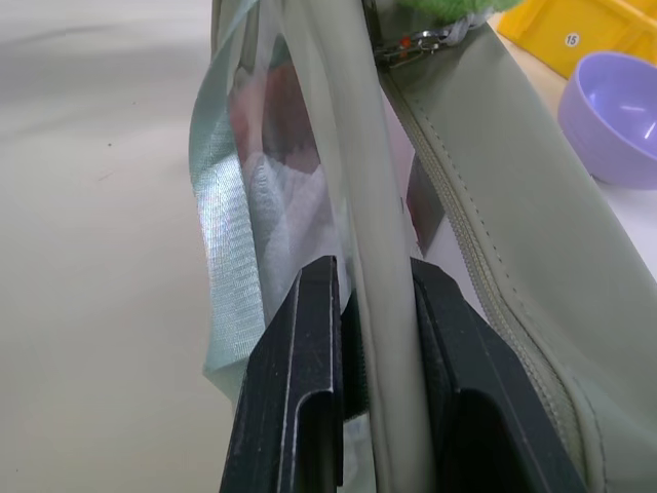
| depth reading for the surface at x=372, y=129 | 7.5 cm |
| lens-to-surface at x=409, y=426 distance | 6.2 cm |
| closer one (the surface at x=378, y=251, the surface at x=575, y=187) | the surface at x=378, y=251 |
